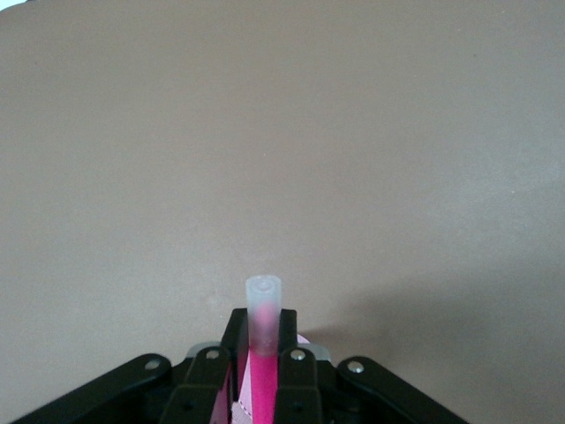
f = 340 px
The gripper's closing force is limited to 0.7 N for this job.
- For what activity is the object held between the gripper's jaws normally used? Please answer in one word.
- Writing
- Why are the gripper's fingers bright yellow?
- They are black, not yellow.
- How far does the pink marker at pixel (264,372) lie from the point of view of this shot? Tell me briefly.
- 6.2 in, roughly.
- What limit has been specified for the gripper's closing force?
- 0.7 N
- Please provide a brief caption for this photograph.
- Gripper holding a pink marker
